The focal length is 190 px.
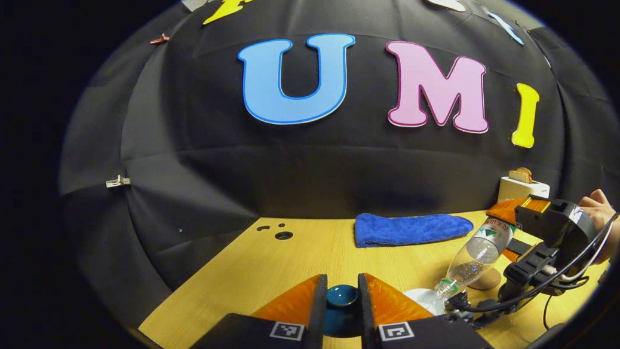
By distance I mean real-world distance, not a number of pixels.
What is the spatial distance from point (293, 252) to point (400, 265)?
257 mm

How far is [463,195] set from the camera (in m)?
0.514

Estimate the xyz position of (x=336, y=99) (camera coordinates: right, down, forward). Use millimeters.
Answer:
(62, -225, 474)

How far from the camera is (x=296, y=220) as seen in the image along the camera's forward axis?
65.8cm

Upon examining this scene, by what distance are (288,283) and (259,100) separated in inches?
19.89

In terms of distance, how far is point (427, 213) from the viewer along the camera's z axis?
0.559 metres

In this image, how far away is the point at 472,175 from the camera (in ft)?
1.585

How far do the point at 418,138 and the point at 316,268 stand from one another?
0.469 m

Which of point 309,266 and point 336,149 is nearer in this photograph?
point 309,266

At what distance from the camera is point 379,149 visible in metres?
0.513

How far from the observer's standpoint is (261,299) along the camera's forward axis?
0.264 metres

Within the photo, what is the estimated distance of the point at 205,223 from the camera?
613mm

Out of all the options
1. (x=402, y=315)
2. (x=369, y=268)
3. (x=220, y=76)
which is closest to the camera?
(x=402, y=315)

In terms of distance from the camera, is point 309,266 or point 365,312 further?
point 309,266

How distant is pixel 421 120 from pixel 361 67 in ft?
0.784

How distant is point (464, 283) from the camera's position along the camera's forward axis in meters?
0.147

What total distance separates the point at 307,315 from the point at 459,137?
62.7 cm

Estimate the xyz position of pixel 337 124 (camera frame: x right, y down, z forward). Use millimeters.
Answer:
(71, -156, 507)

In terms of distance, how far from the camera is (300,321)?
0.070 m

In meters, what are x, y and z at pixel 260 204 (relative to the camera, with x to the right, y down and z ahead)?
(-0.178, 0.116, 0.659)

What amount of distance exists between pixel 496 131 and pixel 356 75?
51.6 centimetres

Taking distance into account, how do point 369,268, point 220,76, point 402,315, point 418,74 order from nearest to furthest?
point 402,315 → point 369,268 → point 418,74 → point 220,76

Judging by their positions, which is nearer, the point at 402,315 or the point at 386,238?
the point at 402,315
